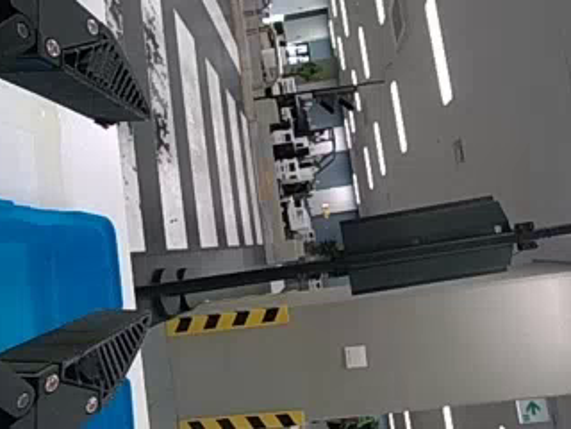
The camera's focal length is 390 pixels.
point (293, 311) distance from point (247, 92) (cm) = 527
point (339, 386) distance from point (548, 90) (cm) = 240
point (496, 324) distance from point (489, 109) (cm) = 210
